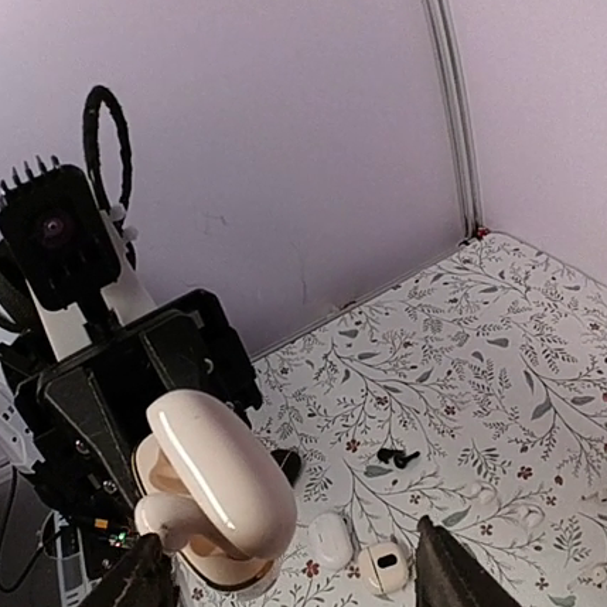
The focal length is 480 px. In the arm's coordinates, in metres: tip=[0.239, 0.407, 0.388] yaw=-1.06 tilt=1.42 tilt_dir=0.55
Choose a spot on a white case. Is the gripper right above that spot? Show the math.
White case: pixel (330, 538)
Where the gripper would land: below the picture
Offset right in the picture ≈ -0.062 m
Offset up in the picture ≈ 0.192 m
Picture right, in the arm's axes = (cos(yaw), sin(yaw)) = (cos(-1.06), sin(-1.06)) = (0.489, -0.872)
Picture up, in the arm's axes = (-sin(yaw), cos(yaw)) = (0.872, 0.489)
Move = offset right × picture right + offset up × picture up = -0.062 × (0.489, -0.872) + 0.192 × (0.872, 0.489) = (0.137, 0.148) m
Target = tip + move = (0.239, 0.407) + (0.137, 0.148) = (0.376, 0.555) m
Length of the move = √(0.137² + 0.148²) = 0.202 m
Lined up (within 0.02 m)? 0.202 ≥ 0.02, so no
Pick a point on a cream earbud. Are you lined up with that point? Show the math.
Cream earbud: pixel (160, 514)
Where the gripper would land: below the picture
Offset right in the picture ≈ -0.027 m
Offset up in the picture ≈ 0.008 m
Picture right, in the arm's axes = (cos(yaw), sin(yaw)) = (cos(-1.06), sin(-1.06)) = (0.489, -0.872)
Picture up, in the arm's axes = (-sin(yaw), cos(yaw)) = (0.872, 0.489)
Move = offset right × picture right + offset up × picture up = -0.027 × (0.489, -0.872) + 0.008 × (0.872, 0.489) = (-0.006, 0.027) m
Target = tip + move = (0.239, 0.407) + (-0.006, 0.027) = (0.233, 0.434) m
Length of the move = √((-0.006)² + 0.027²) = 0.028 m
Lined up (within 0.02 m)? 0.028 ≥ 0.02, so no
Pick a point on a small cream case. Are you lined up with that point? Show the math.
Small cream case: pixel (384, 566)
Where the gripper would land: below the picture
Offset right in the picture ≈ -0.014 m
Offset up in the picture ≈ 0.156 m
Picture right, in the arm's axes = (cos(yaw), sin(yaw)) = (cos(-1.06), sin(-1.06)) = (0.489, -0.872)
Picture up, in the arm's axes = (-sin(yaw), cos(yaw)) = (0.872, 0.489)
Move = offset right × picture right + offset up × picture up = -0.014 × (0.489, -0.872) + 0.156 × (0.872, 0.489) = (0.129, 0.088) m
Target = tip + move = (0.239, 0.407) + (0.129, 0.088) = (0.368, 0.495) m
Length of the move = √(0.129² + 0.088²) = 0.156 m
Lined up (within 0.02 m)? 0.156 ≥ 0.02, so no
